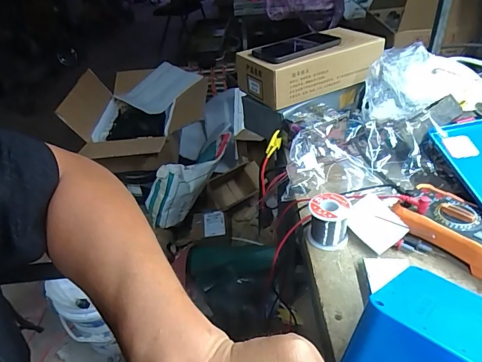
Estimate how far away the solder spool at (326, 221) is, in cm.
49.4
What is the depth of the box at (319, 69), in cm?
72.5
